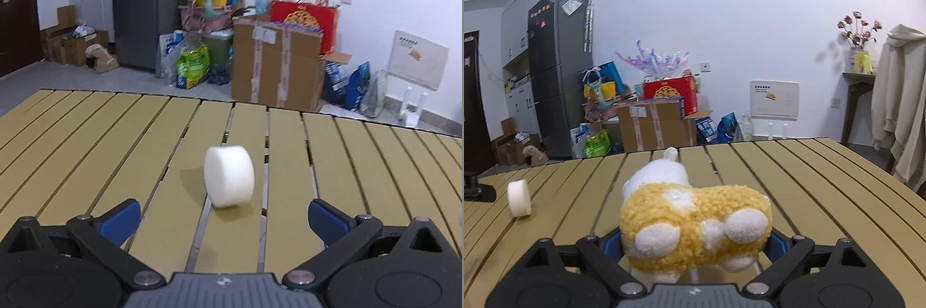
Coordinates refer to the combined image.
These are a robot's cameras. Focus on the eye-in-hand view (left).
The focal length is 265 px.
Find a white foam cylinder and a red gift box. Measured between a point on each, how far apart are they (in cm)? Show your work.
White foam cylinder: pixel (229, 176), depth ≈ 24.6 cm
Red gift box: pixel (304, 17), depth ≈ 136.7 cm
Offset in the image plane ≈ 85.5 cm
Depth offset = 136.7 − 24.6 = 112.1 cm
Total distance = √(offset in the image plane² + depth offset²) = √(85.5² + 112.1²) = 141.0 cm
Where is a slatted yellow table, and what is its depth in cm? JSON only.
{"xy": [86, 141], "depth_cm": 36.0}
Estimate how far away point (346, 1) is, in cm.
155.7
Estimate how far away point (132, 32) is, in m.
1.957
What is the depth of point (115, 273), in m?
0.061
